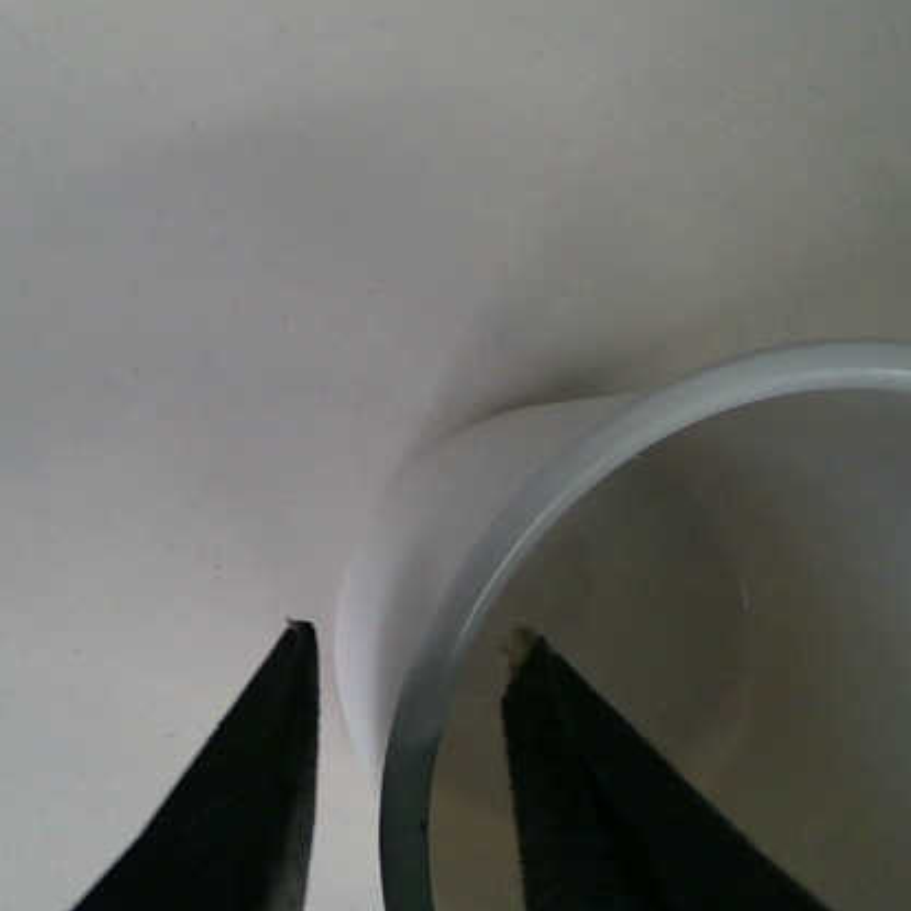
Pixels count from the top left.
distance gripper fingertips→the plate at 71,258? approximately 4.1 inches
